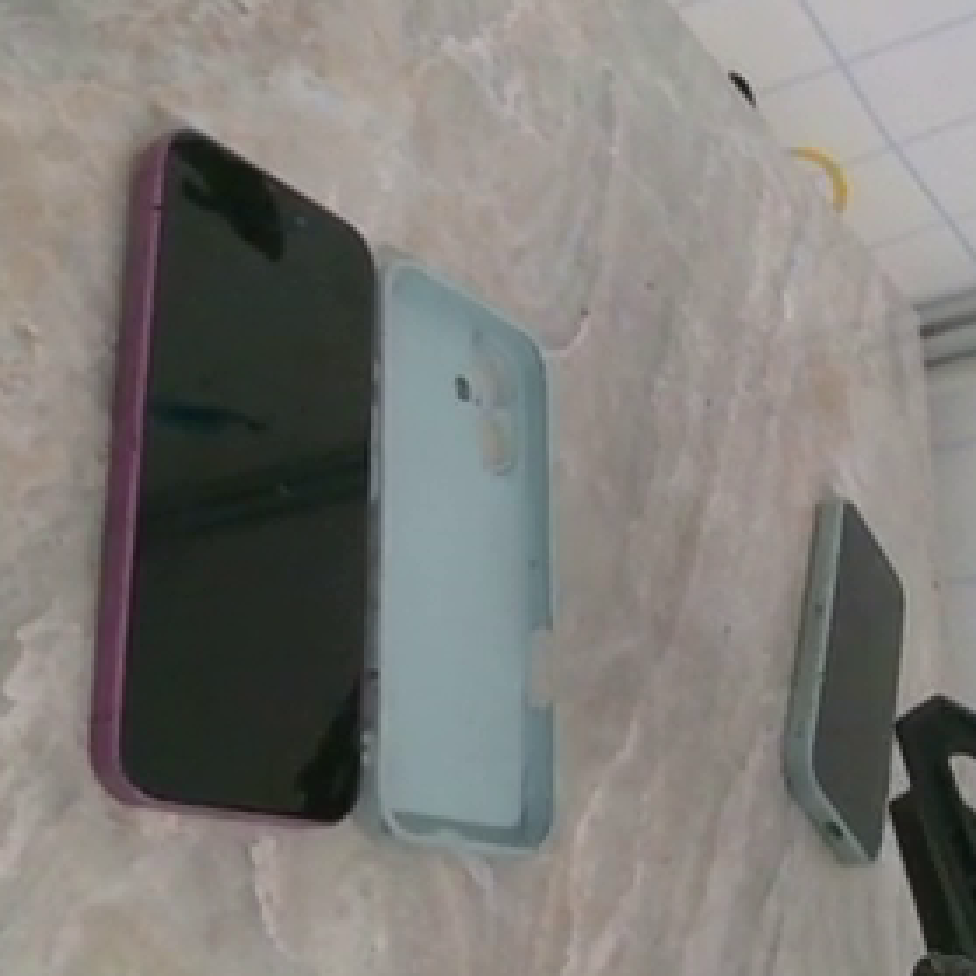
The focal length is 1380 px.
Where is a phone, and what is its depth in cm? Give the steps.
Pixel: (236, 550)
Endpoints: (222, 812), (260, 170)
Size in the image = sqrt((260 - 222)**2 + (812 - 170)**2) = 643 px
Real size ~ 14.6 cm
Depth = focal length * real size / size in the image = 1380 * 14.6 / 643 = 31.3 cm
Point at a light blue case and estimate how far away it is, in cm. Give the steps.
Pixel: (463, 439)
Endpoints: (455, 843), (475, 302)
Size in the image = sqrt((475 - 455)**2 + (843 - 302)**2) = 541 px
Real size ~ 15.4 cm
Depth = focal length * real size / size in the image = 1380 * 15.4 / 541 = 39.3 cm
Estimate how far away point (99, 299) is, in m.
0.284
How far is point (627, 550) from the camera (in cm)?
44.8
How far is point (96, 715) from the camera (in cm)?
26.1
